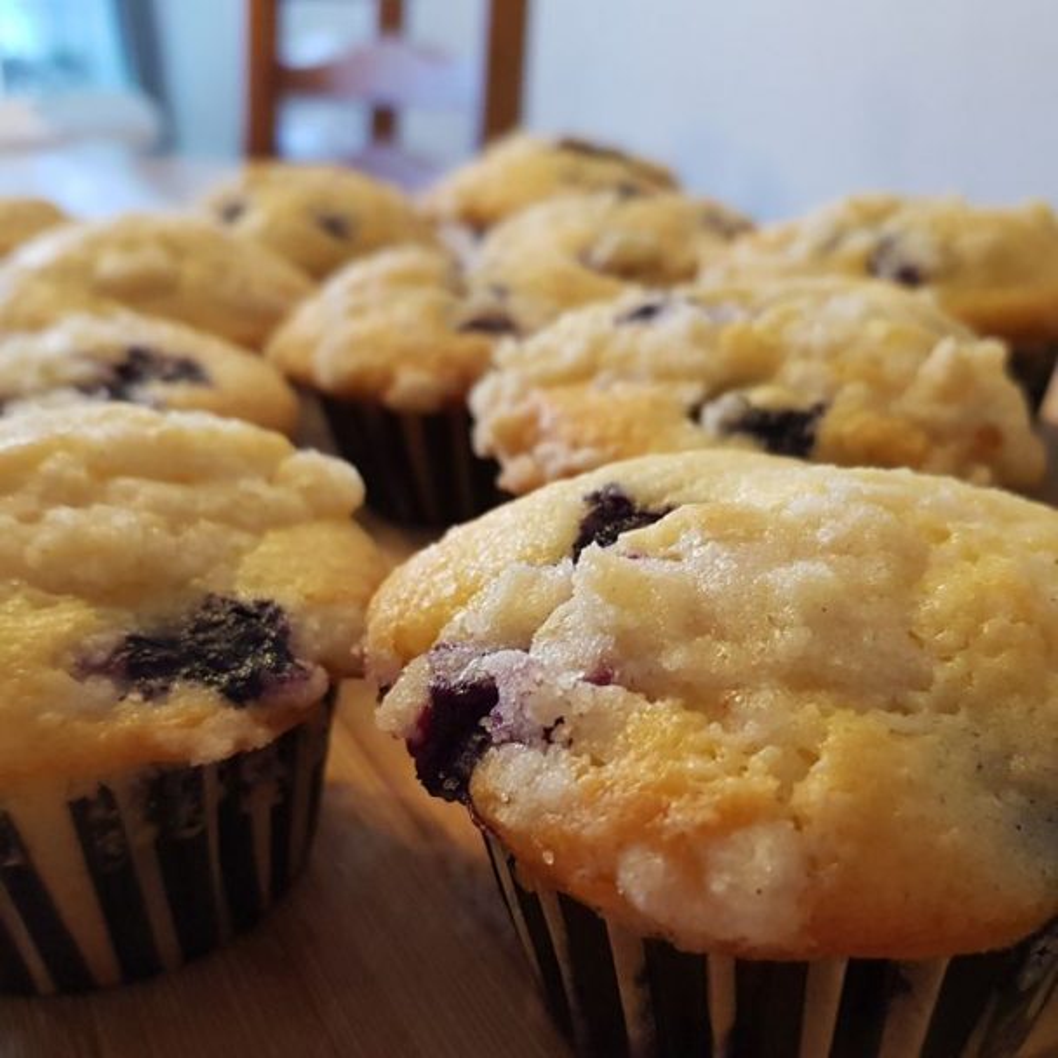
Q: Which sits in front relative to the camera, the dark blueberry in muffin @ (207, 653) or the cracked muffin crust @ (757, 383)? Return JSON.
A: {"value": "dark blueberry in muffin"}
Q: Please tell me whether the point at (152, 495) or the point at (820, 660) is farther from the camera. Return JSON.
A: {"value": "point at (152, 495)"}
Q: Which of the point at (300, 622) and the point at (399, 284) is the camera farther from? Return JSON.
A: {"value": "point at (399, 284)"}
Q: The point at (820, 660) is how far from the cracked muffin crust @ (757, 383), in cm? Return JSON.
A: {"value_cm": 8.2}
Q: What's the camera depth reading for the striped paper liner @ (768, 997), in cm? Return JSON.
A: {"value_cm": 20.5}
